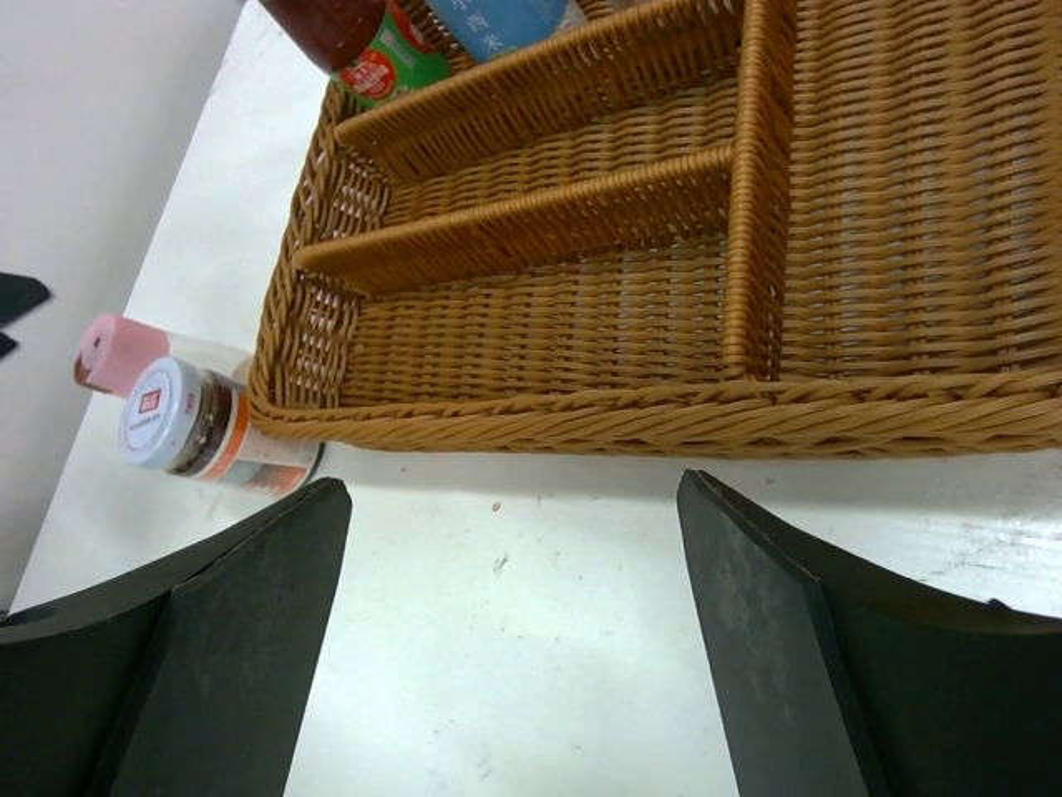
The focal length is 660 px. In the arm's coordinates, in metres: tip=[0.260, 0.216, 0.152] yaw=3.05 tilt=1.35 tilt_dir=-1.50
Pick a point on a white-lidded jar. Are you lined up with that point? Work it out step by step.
White-lidded jar: at (186, 427)
Spot straight below the gripper: (714, 569)
Gap right in the picture ~ -0.237 m
Gap up in the picture ~ 0.085 m
Picture right, in the arm's axes = (cos(yaw), sin(yaw)) = (cos(3.05), sin(3.05)) = (-0.996, 0.091)
Picture up, in the arm's axes = (-sin(yaw), cos(yaw)) = (-0.091, -0.996)
Move = gap right * picture right + gap up * picture up = -0.237 * (-0.996, 0.091) + 0.085 * (-0.091, -0.996) = (0.228, -0.106) m
New position = tip + move = (0.260, 0.216) + (0.228, -0.106) = (0.488, 0.110) m
Length of the move = sqrt(0.228**2 + (-0.106)**2) = 0.251 m
Lined up (within 0.02 m)? 0.251 >= 0.02, so no
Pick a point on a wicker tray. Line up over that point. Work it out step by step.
Wicker tray: at (916, 341)
Spot straight below the gripper: (714, 569)
Gap right in the picture ~ 0.084 m
Gap up in the picture ~ 0.067 m
Picture right, in the arm's axes = (cos(yaw), sin(yaw)) = (cos(3.05), sin(3.05)) = (-0.996, 0.091)
Picture up, in the arm's axes = (-sin(yaw), cos(yaw)) = (-0.091, -0.996)
Move = gap right * picture right + gap up * picture up = 0.084 * (-0.996, 0.091) + 0.067 * (-0.091, -0.996) = (-0.090, -0.059) m
New position = tip + move = (0.260, 0.216) + (-0.090, -0.059) = (0.170, 0.157) m
Length of the move = sqrt((-0.090)**2 + (-0.059)**2) = 0.108 m
Lined up to begin with (within 0.02 m)? 0.108 >= 0.02, so no
